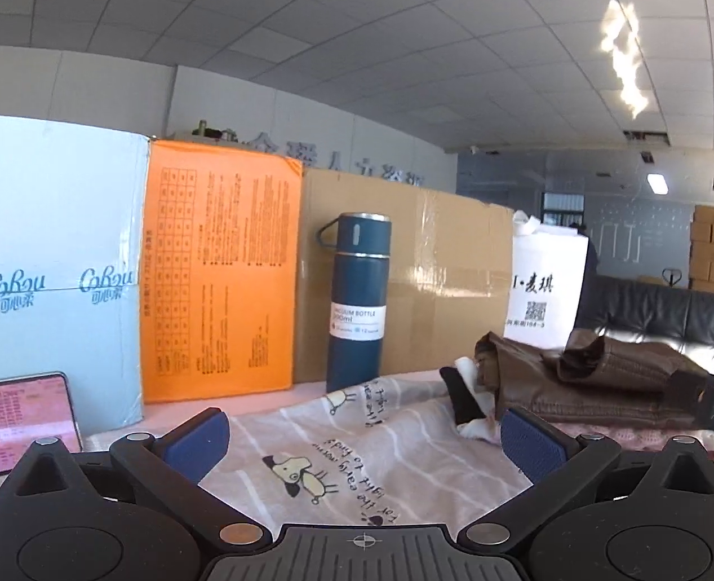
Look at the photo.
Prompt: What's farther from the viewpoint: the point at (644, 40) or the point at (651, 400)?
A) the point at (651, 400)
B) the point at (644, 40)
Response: B) the point at (644, 40)

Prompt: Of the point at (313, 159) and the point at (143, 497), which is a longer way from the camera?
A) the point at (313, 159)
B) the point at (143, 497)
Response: A) the point at (313, 159)

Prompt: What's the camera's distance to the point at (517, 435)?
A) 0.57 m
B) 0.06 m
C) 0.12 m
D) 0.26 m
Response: C) 0.12 m

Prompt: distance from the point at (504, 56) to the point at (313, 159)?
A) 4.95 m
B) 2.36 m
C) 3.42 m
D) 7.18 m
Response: B) 2.36 m

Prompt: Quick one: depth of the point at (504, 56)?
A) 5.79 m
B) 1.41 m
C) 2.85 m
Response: C) 2.85 m

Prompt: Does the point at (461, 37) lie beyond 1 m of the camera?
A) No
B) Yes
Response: B) Yes

